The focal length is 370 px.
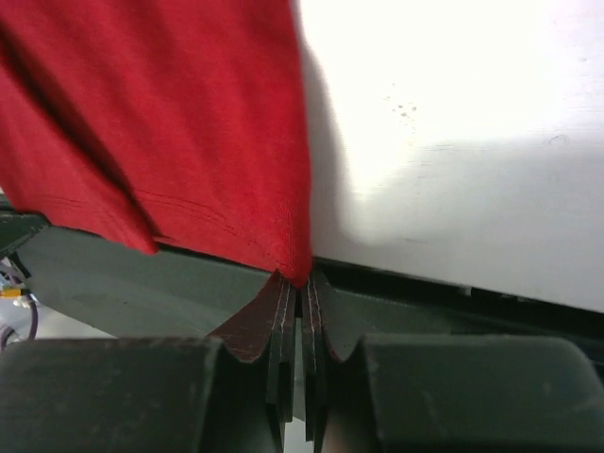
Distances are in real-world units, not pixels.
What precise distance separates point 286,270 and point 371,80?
0.07 meters

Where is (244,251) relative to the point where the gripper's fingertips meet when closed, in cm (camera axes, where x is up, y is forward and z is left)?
(0.8, 0.9, 2.0)

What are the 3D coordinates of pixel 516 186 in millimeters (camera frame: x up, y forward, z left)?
(10, 92, -54)

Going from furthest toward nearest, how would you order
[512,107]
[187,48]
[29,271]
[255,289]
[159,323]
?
[29,271], [159,323], [255,289], [187,48], [512,107]

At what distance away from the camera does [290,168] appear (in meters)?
0.12

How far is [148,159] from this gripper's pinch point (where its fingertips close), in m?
0.07

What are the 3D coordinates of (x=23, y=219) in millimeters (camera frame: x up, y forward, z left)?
(4, 246, 185)

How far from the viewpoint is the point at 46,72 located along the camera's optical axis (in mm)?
148

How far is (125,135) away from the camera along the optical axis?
0.15 metres

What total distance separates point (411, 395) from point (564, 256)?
0.09 metres

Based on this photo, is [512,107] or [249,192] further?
[249,192]

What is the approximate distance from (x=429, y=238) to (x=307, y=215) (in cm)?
4.0

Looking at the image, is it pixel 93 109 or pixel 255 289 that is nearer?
pixel 93 109

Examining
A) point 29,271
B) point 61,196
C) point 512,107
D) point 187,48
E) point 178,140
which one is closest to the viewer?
point 512,107

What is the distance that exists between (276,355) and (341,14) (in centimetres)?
7.9

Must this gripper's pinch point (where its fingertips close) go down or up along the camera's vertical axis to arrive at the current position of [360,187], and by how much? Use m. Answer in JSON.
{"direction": "up", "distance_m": 0.031}

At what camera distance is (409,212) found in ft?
0.37

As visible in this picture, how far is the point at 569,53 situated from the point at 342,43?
4.9cm

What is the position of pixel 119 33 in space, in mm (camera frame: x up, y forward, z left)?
(62, 118, 58)

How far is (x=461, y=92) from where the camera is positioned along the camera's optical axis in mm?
86

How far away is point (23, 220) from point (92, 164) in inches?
4.72

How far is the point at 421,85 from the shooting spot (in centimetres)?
8.9

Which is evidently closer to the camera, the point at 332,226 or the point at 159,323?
the point at 332,226

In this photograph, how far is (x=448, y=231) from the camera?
109 mm

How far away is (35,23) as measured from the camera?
0.13m

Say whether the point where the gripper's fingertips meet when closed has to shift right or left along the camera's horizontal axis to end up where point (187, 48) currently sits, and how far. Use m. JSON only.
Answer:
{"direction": "left", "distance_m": 0.031}

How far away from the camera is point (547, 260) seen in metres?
0.10
